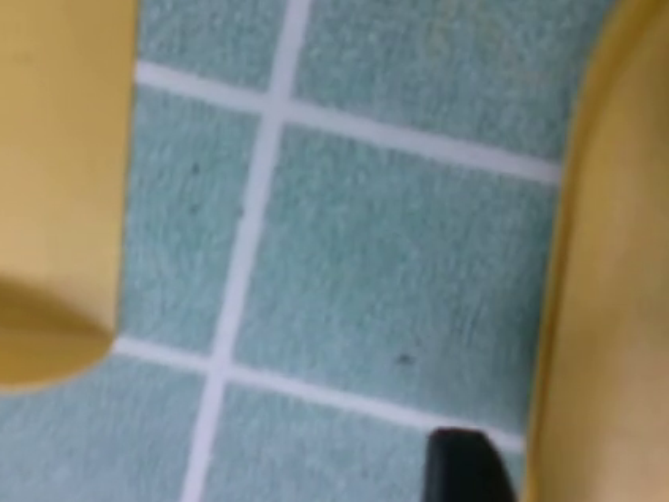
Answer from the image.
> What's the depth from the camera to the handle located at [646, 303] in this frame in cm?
12.2 centimeters
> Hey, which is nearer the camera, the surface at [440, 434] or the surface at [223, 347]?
The surface at [440, 434]
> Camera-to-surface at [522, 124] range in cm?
11.8 centimeters
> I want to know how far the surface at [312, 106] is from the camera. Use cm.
11.9 centimeters
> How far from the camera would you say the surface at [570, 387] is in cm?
13.0 centimeters
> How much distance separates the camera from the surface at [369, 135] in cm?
12.0 centimeters
